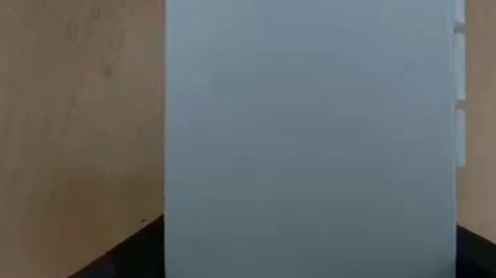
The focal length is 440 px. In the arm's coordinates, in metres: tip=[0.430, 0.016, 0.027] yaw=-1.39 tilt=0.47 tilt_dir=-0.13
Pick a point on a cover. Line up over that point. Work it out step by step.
Cover: pixel (307, 129)
Where the gripper would land: (299, 216)
Offset right in the picture ≈ -0.008 m
Offset up in the picture ≈ 0.018 m
Picture right, in the arm's axes = (cos(yaw), sin(yaw)) = (cos(-1.39), sin(-1.39)) = (0.180, -0.984)
Picture up, in the arm's axes = (-sin(yaw), cos(yaw)) = (0.984, 0.180)
Move = offset right * picture right + offset up * picture up = -0.008 * (0.180, -0.984) + 0.018 * (0.984, 0.180) = (0.016, 0.011) m
Target = tip + move = (0.430, 0.016) + (0.016, 0.011) = (0.446, 0.027) m
Distance to move = sqrt(0.016^2 + 0.011^2) = 0.019 m
Already lined up (within 0.02 m)? 0.019 < 0.02, so yes
